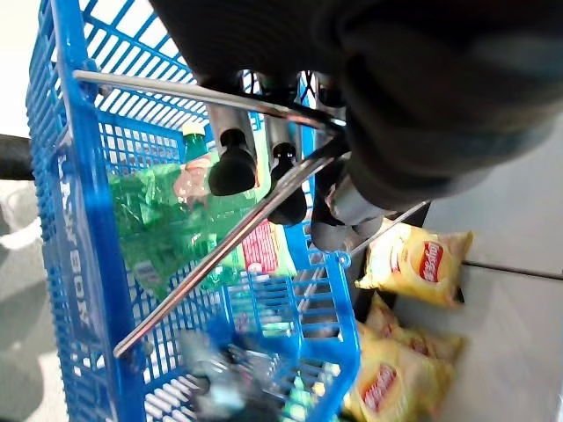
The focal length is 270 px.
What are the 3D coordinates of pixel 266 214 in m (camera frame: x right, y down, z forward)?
(-0.008, -0.004, 0.103)

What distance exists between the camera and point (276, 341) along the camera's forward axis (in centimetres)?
36.7

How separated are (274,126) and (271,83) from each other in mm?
33

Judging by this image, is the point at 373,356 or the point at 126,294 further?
the point at 373,356

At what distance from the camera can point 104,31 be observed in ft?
0.713

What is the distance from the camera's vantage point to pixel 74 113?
156 millimetres

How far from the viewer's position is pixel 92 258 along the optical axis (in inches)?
6.12

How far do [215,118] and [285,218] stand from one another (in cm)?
5.4

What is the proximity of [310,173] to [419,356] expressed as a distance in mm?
568

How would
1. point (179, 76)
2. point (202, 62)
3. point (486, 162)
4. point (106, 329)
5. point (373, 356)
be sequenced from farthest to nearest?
point (373, 356) > point (179, 76) > point (106, 329) > point (202, 62) > point (486, 162)

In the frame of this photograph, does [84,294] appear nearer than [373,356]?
Yes

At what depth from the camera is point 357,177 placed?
76mm

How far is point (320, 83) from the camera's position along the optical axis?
10.8 centimetres

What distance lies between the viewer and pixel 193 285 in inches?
4.99

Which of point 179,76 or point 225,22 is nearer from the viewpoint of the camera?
point 225,22

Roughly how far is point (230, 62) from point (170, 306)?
0.360ft

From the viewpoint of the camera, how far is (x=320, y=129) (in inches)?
3.95

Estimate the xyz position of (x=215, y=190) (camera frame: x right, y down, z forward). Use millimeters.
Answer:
(-32, -16, 121)

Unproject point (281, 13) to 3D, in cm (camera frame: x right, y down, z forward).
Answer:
(-0.1, -4.5, 5.8)

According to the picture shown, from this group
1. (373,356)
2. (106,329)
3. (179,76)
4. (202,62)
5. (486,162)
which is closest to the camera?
(486,162)

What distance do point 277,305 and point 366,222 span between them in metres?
0.270

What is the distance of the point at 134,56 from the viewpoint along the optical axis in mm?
252
